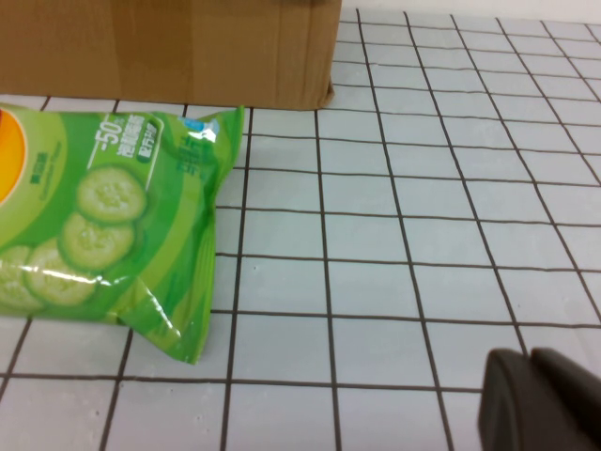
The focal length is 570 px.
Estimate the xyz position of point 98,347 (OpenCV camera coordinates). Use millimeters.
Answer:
(-93, 51, 266)

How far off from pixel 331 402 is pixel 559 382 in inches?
6.61

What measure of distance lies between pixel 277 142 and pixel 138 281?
0.18 meters

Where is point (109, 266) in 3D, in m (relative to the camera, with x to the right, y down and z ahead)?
(-0.080, 0.012, 0.243)

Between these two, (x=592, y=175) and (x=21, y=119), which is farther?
(x=592, y=175)

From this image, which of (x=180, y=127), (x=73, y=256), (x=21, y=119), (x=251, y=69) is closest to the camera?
(x=73, y=256)

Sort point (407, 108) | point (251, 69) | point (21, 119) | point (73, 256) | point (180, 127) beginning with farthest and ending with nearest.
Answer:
1. point (407, 108)
2. point (251, 69)
3. point (180, 127)
4. point (21, 119)
5. point (73, 256)

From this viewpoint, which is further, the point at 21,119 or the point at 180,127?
the point at 180,127

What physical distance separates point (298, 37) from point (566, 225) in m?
0.21

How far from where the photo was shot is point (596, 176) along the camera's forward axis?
1.312 feet

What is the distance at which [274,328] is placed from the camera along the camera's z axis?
28.2 centimetres

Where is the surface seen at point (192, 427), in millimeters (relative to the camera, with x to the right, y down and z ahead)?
(-45, 80, 242)

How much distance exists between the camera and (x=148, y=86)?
40.5 cm

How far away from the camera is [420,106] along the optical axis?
17.56 inches

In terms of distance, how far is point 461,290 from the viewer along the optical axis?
0.31 metres

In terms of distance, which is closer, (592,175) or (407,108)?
(592,175)

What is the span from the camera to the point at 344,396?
10.21 inches

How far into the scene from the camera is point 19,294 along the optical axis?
0.24m

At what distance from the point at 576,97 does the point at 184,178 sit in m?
0.36

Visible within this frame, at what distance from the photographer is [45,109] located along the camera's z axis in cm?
39.9

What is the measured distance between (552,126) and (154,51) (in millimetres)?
300

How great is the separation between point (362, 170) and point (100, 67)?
0.19 meters

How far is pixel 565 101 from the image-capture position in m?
0.47
